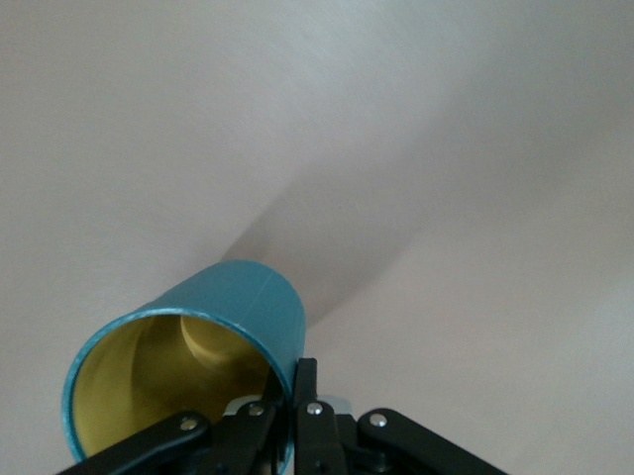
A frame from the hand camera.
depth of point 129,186 235 millimeters from the camera.
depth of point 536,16 229 millimeters from the camera.
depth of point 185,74 225 millimeters from the camera.
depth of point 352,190 243 millimeters from the camera.
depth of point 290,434 131 millimeters from the camera.
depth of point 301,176 239 millimeters from the camera.
